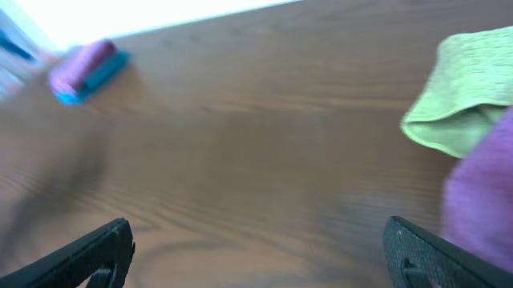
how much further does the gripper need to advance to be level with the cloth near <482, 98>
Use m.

0.122

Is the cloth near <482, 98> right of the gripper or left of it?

right

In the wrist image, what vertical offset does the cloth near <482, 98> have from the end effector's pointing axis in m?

up: 0.020

